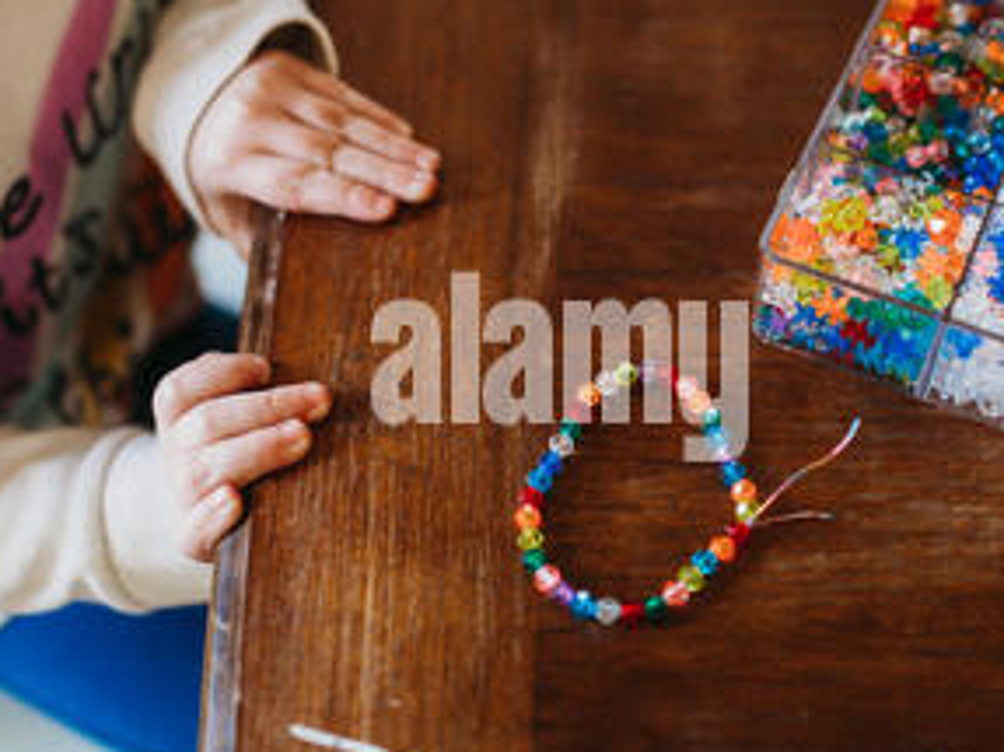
the beaded bracelet physical width (millimeters) ... 56
the beaded bracelet longest visible dimension (millimeters) ... 87
the white thread seen at (351, 746) ↔ the beaded bracelet seen at (697, 557) distance (millimeters) ... 92
